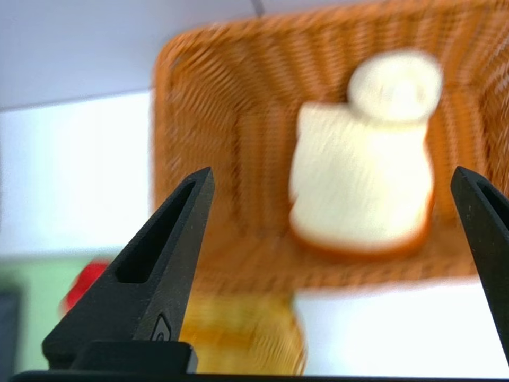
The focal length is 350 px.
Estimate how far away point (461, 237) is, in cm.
25.1
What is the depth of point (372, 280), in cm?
21.5
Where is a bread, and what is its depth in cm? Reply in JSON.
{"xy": [361, 175], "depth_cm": 24.3}
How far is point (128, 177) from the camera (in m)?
0.346
